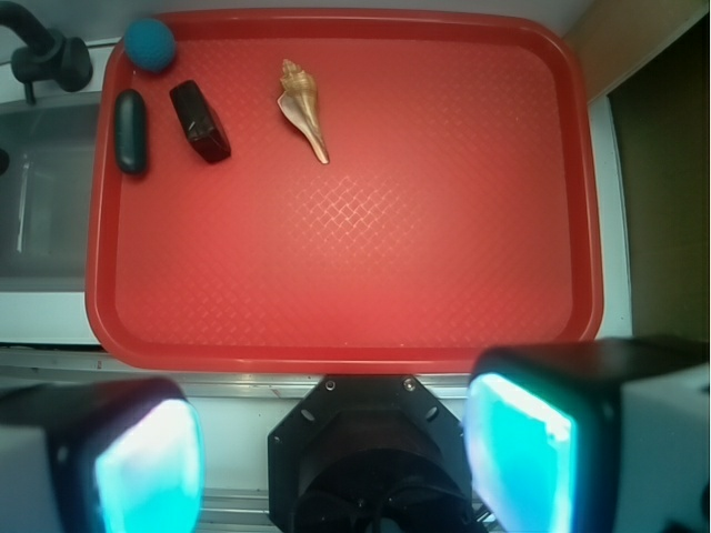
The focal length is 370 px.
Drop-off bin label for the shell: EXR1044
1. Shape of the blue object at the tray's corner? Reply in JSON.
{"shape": "sphere"}
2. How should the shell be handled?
Grip it gently around its wider part, since the thin tip could snap.
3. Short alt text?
Four small objects on a red tray
4. Tell me the distance from the viewpoint to the green cucumber toy located at (x=131, y=131). Answer in cm. Answer in JSON.
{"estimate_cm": 28}
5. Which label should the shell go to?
The shell should go to the bin labelled EXR1044.
